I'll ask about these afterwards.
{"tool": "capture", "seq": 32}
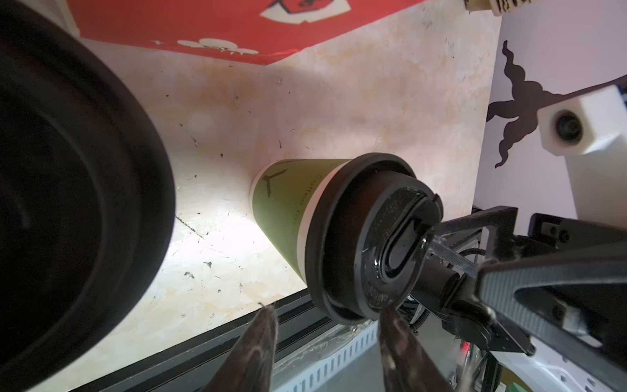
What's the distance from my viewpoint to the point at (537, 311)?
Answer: About 107 millimetres.
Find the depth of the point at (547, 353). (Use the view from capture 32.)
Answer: Estimated at 241 millimetres.
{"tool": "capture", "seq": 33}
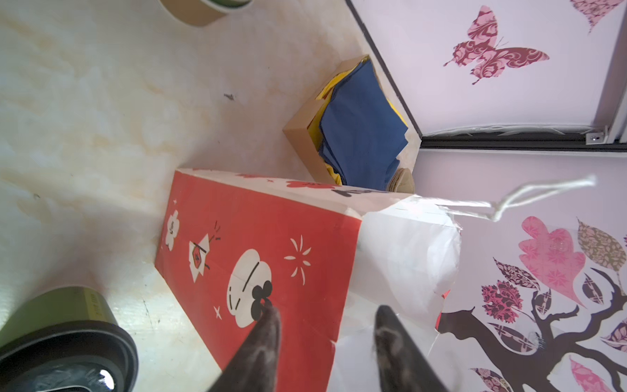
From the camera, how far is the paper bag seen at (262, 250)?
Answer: The camera is 141 millimetres from the paper bag seen at (262, 250).
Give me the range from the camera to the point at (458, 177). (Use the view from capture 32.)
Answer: It's 438 millimetres away.
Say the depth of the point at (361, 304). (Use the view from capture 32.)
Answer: The camera is 105 millimetres from the point at (361, 304).
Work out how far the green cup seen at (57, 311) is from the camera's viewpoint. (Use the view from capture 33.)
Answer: It's about 188 millimetres away.
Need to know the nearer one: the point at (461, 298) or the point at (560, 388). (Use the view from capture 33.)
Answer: Going with the point at (560, 388).
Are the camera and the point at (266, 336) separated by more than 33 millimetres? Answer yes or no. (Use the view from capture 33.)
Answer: Yes
